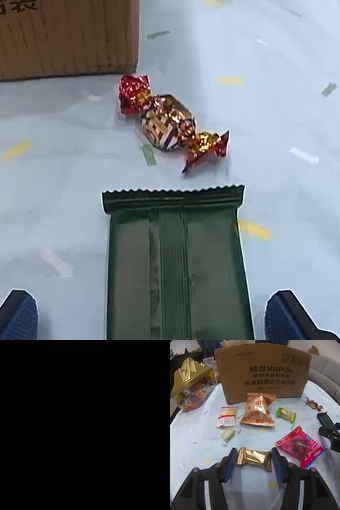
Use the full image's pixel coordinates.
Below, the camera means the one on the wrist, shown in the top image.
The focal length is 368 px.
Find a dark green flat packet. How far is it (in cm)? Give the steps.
Pixel: (181, 319)
Endpoints: (105, 322), (251, 315)
Size in pixels = sqrt((251 - 105)^2 + (322 - 315)^2) = 146 px
Actual size: about 4.8 cm
Depth = focal length * actual size / size in pixels = 368 * 4.8 / 146 = 12.1 cm
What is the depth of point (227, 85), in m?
0.19
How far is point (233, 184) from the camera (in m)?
0.15
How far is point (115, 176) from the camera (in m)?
0.16
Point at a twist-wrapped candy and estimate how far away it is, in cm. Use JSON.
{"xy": [170, 125], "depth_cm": 15.7}
